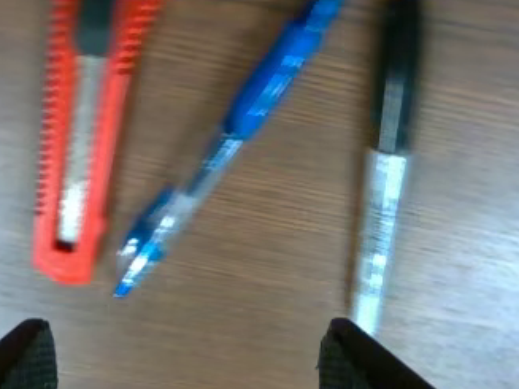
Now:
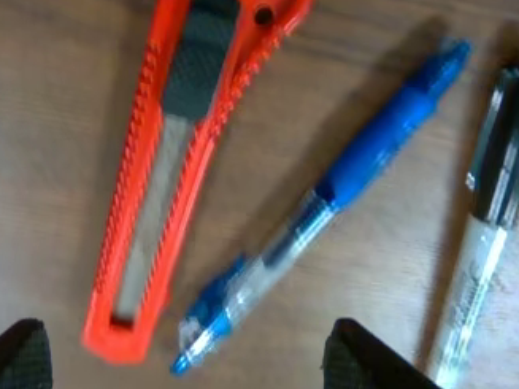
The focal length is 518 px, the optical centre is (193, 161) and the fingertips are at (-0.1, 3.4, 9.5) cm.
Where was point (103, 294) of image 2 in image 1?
[47, 221]
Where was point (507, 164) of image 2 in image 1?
[390, 97]
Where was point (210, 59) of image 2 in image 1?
[110, 3]
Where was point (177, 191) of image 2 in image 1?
[99, 126]
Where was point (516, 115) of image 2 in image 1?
[392, 46]
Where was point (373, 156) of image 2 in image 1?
[269, 91]
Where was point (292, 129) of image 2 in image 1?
[197, 65]
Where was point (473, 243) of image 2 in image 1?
[370, 171]
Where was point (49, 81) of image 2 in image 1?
out of view
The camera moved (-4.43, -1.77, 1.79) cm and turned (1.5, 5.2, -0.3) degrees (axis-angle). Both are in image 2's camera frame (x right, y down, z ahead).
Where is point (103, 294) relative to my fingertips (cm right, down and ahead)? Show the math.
In image 1: (47, 221)
Lens distortion: small
With the camera's turn undone = (47, 221) rotated by (-1.5, -5.2, 0.3) degrees = (-6, 236)
Disparity in x = -6 - 103 = -109 px
Pixels from centre = -6 - 193 = -199 px
Depth = (focal length * move right - pixels from centre * move ahead) / disparity = (518 * (-4.43) - (-199) * 1.79) / (-109) = (-2294.74 - (-356.21)) / (-109) = -1938.53 / (-109) = 17.8 cm
Right of the camera = (x - centre x) * depth / focal length = (103 - 193) * 17.8 / 518 = -3.1 cm
Down from the camera = (y - centre y) * depth / focal length = (294 - 161) * 17.8 / 518 = 4.6 cm
Offset = (right, down, depth) - fingertips = (-3.1, 4.6, 17.8) - (-0.1, 3.4, 9.5) = (-3.0, 1.2, 8.3) cm
Would closing now pinch that exact spot? no
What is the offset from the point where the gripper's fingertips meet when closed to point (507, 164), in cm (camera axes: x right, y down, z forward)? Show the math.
In image 1: (390, 97)
Lens distortion: small
With the camera's turn undone = (390, 97) rotated by (-1.5, -5.2, 0.3) degrees = (338, 113)
Disparity in x = 338 - 507 = -169 px
Pixels from centre = 338 - 193 = 145 px
Depth = (focal length * move right - pixels from centre * move ahead) / disparity = (518 * (-4.43) - 145 * 1.79) / (-169) = (-2294.74 - 259.55) / (-169) = -2554.29 / (-169) = 15.1 cm
Right of the camera = (x - centre x) * depth / focal length = (507 - 193) * 15.1 / 518 = 9.2 cm
Down from the camera = (y - centre y) * depth / focal length = (164 - 161) * 15.1 / 518 = 0.1 cm
Offset = (right, down, depth) - fingertips = (9.2, 0.1, 15.1) - (-0.1, 3.4, 9.5) = (9.3, -3.3, 5.6) cm
Would closing now pinch that exact spot? no
